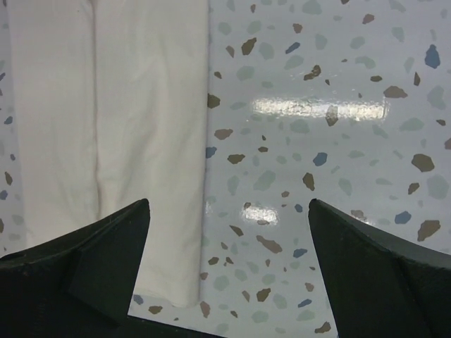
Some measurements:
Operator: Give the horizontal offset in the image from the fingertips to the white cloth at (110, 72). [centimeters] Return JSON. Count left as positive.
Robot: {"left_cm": 14.4}
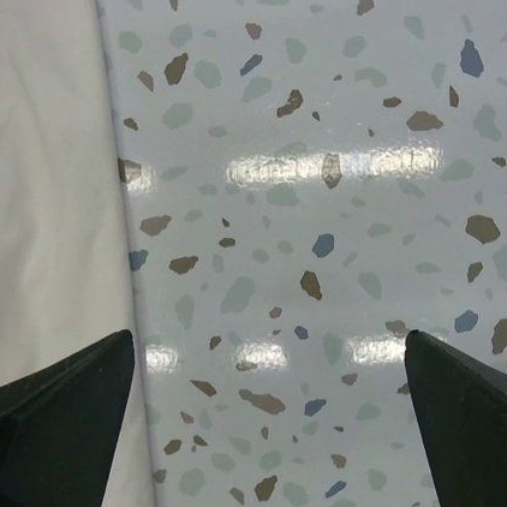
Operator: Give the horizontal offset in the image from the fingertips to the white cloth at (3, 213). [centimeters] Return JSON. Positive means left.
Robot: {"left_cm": 17.5}
